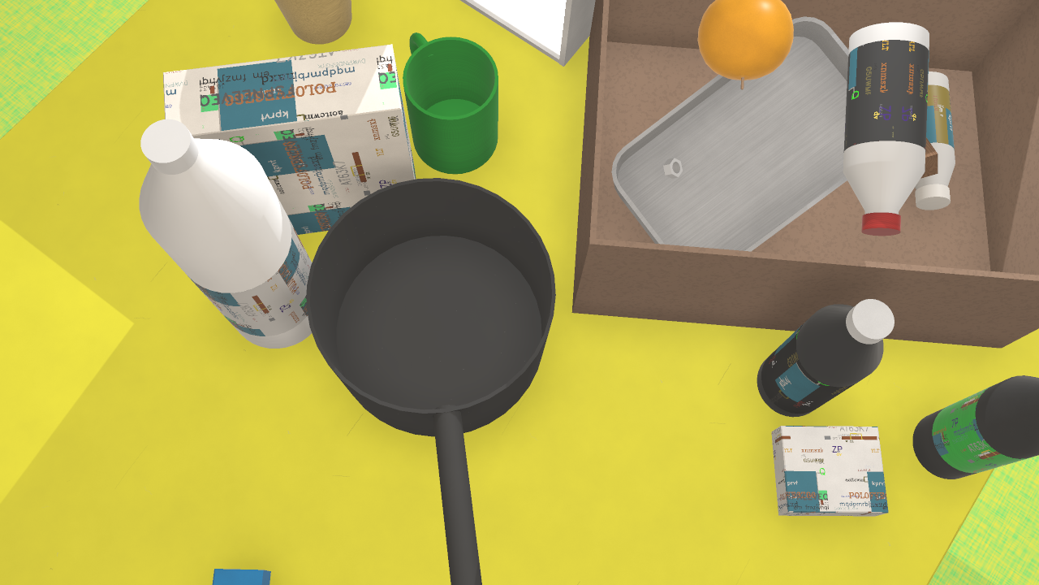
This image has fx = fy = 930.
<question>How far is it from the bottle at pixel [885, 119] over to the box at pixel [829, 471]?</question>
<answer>29.6 cm</answer>
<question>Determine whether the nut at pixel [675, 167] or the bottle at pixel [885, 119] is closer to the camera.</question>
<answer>the bottle</answer>
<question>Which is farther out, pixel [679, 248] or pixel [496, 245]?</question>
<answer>pixel [496, 245]</answer>
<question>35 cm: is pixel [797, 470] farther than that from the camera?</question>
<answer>yes</answer>
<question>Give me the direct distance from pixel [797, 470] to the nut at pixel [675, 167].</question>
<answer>29.5 cm</answer>
